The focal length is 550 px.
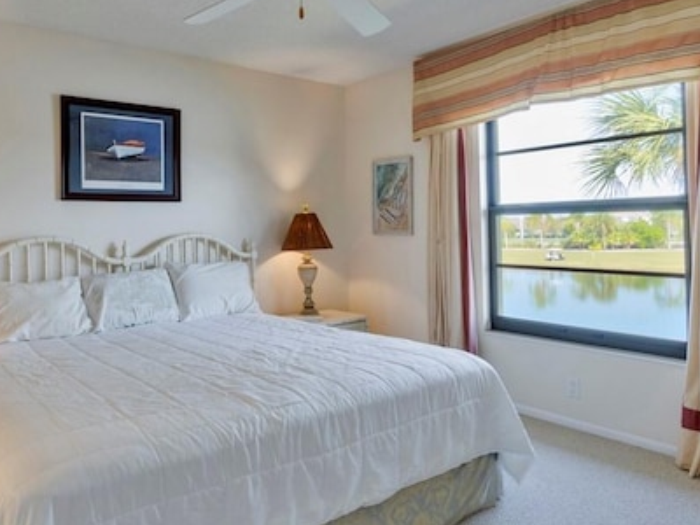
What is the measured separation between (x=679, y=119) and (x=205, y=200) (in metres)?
2.99

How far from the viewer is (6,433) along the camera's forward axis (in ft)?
5.04

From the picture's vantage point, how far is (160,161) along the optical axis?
3748mm

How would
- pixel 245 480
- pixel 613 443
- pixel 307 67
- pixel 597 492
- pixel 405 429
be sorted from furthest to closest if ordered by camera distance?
pixel 307 67 → pixel 613 443 → pixel 597 492 → pixel 405 429 → pixel 245 480

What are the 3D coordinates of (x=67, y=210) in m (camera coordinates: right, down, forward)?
(-1.84, -0.33, 3.36)

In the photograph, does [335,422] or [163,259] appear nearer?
[335,422]

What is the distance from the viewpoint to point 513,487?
9.25ft

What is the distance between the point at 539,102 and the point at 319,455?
2.68 metres

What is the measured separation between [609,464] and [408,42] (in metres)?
2.89

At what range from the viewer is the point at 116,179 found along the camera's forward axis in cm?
355

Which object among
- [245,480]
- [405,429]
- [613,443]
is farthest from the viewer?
[613,443]

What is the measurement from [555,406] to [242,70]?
3.30 metres

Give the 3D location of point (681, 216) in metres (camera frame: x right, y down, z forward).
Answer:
(1.77, -0.25, 3.25)

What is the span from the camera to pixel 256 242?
4356mm

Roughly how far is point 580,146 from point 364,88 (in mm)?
1919

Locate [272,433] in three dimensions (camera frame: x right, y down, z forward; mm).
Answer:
(-254, 542, 1732)

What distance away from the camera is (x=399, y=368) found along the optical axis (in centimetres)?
230

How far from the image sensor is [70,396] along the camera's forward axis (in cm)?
186

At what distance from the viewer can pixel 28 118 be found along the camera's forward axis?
10.4ft

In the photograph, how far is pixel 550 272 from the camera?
3.85m

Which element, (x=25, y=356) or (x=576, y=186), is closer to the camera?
(x=25, y=356)

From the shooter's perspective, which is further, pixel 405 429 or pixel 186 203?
pixel 186 203

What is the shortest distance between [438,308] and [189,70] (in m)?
2.55
